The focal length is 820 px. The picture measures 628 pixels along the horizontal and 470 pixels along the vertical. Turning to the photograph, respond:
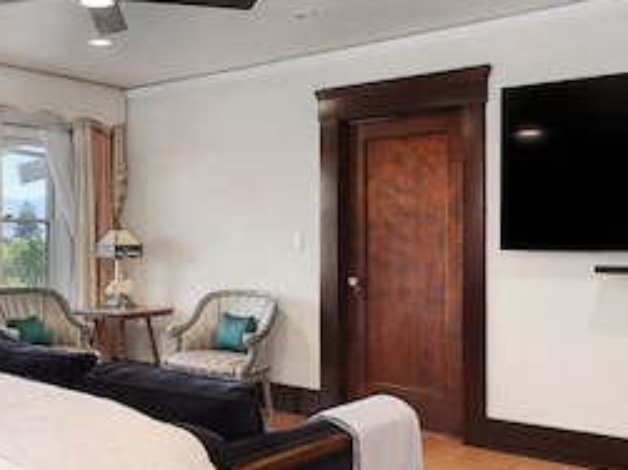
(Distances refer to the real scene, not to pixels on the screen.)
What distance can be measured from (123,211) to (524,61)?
3.17 metres

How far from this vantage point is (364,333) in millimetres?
5361

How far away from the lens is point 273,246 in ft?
18.3

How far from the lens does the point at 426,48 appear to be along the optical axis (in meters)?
4.88

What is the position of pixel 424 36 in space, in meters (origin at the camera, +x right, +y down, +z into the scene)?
(0.62, -1.16, 4.87)

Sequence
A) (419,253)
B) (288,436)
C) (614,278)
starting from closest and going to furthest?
1. (288,436)
2. (614,278)
3. (419,253)

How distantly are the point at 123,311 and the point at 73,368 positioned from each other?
2.93m

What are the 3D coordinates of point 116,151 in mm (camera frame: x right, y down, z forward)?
(-1520, -639, 6148)

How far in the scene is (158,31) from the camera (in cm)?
440

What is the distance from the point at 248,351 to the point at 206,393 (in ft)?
9.50

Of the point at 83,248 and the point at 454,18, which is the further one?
the point at 83,248

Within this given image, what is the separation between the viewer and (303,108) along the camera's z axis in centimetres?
538

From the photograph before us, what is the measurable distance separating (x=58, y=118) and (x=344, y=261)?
7.28 ft

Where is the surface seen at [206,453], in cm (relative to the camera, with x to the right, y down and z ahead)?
(-27, 52, 203)

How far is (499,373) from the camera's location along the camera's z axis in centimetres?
474

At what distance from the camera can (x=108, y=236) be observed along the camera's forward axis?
571 cm

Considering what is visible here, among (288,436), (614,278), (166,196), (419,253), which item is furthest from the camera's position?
(166,196)

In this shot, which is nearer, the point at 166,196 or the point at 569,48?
the point at 569,48

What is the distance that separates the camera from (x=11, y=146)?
5.49 meters

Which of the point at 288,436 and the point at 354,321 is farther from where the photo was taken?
the point at 354,321

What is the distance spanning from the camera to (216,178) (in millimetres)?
5812

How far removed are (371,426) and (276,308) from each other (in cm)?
297

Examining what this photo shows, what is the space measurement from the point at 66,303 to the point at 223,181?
1.38 metres
